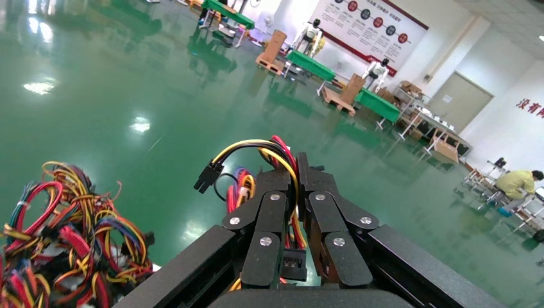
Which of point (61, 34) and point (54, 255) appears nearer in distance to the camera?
point (54, 255)

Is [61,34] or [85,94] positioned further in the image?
[61,34]

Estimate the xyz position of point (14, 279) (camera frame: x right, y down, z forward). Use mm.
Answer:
(-240, 113, 257)

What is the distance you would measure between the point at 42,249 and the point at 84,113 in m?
2.239

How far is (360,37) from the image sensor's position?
6.977 metres

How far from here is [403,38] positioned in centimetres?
692.1

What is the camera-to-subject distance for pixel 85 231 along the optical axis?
1.281 feet

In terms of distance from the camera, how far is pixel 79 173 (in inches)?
16.55

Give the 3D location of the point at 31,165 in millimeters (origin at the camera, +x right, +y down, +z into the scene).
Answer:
(-1417, 47, 1617)

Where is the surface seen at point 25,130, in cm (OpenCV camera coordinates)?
(-161.1, -17.3, 179.6)

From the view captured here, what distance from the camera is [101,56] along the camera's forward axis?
9.951ft

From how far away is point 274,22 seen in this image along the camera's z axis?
6.692 meters

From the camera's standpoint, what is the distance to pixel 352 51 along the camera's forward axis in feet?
23.155

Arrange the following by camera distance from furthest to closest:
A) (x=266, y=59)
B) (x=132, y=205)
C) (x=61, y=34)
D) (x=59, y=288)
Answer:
(x=266, y=59), (x=61, y=34), (x=132, y=205), (x=59, y=288)

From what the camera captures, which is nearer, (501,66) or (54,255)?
(54,255)

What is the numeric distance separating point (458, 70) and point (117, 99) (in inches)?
303.39

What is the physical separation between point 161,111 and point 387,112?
5.206m

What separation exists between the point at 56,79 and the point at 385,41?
6937 millimetres

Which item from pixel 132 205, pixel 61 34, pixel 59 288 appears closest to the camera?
pixel 59 288

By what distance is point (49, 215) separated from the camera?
1.147ft

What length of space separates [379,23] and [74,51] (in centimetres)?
647.3

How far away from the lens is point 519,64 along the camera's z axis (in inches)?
266.09

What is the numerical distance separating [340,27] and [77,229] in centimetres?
755.4
